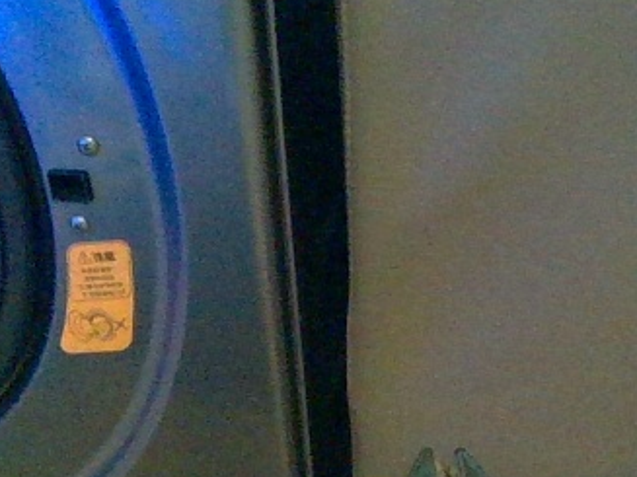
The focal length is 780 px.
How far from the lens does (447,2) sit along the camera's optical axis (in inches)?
11.46

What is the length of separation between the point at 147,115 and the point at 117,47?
0.090ft

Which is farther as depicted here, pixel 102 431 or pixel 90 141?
pixel 102 431

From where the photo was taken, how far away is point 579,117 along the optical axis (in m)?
0.300

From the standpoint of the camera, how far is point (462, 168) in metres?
0.320

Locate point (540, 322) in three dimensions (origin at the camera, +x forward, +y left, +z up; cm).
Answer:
(34.9, -10.2, -3.9)

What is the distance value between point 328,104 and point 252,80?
0.053 m

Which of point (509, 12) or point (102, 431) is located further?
point (102, 431)

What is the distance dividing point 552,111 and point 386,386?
162 mm

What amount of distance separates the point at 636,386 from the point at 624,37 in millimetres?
166

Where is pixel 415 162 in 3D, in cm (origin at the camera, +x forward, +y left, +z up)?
(32.3, -4.1, 3.1)

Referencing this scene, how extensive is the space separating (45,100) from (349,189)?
12.9 cm

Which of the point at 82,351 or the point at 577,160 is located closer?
the point at 577,160

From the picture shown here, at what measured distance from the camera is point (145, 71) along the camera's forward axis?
304 millimetres

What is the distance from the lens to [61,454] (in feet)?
1.354

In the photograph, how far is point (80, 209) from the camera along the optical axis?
1.115 ft

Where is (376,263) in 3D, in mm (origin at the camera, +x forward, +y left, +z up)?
(352, -27, -12)

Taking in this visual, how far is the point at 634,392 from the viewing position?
0.359m

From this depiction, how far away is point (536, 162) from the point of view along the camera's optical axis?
0.312m

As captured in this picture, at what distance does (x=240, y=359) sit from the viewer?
36.3 cm

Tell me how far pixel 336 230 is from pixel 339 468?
15.1 centimetres
